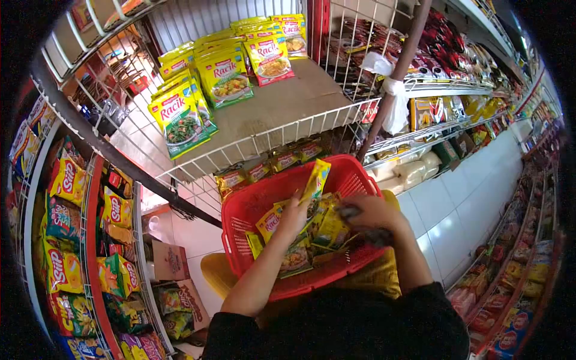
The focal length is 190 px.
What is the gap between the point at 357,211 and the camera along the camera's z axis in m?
0.380

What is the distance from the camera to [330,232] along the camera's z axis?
1.816ft

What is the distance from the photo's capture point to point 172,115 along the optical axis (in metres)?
0.302

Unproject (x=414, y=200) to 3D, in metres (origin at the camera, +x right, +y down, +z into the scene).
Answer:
(0.845, 0.092, 1.035)

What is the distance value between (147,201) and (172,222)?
0.427 meters

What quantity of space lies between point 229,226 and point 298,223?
0.190 meters

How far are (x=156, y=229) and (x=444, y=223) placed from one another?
1.978 m

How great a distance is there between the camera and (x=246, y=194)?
0.490 meters

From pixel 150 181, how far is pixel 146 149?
1.884 m

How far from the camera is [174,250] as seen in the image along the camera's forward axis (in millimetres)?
895

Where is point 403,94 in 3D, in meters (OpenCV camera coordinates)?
(0.221, -0.179, 0.275)

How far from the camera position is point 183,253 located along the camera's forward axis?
0.978m

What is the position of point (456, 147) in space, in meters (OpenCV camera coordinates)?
(1.086, -0.257, 0.813)

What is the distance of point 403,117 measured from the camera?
12.31 inches

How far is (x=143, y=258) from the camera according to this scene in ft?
2.016

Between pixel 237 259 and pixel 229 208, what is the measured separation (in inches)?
5.24

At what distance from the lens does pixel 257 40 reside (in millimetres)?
366
